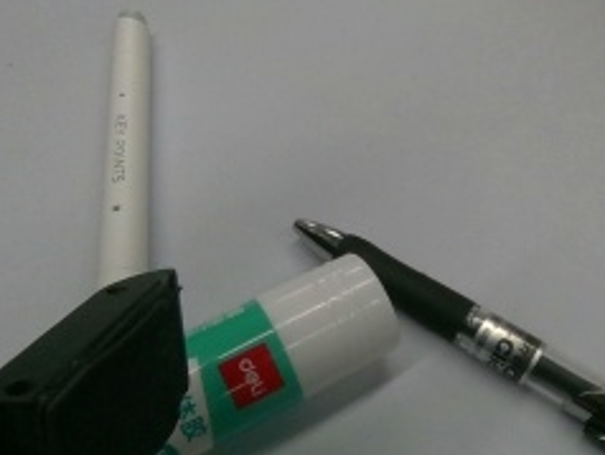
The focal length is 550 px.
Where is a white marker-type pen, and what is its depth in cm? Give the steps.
Location: (123, 237)
Edge pixels: (108, 148), (148, 148)
Apparent size = 148 - 108 = 40 px
Real size ~ 1.1 cm
Distance = focal length * real size / apparent size = 550 * 1.1 / 40 = 15.1 cm
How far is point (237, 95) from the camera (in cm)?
19.5
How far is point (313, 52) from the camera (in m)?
0.210
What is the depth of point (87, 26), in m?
0.216
